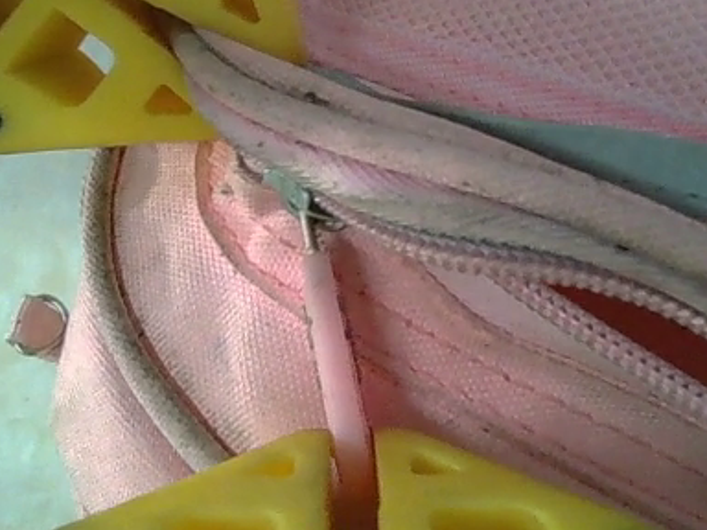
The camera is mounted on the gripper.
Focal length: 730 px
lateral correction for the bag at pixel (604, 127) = Right
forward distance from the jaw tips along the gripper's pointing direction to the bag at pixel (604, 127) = 20 millimeters
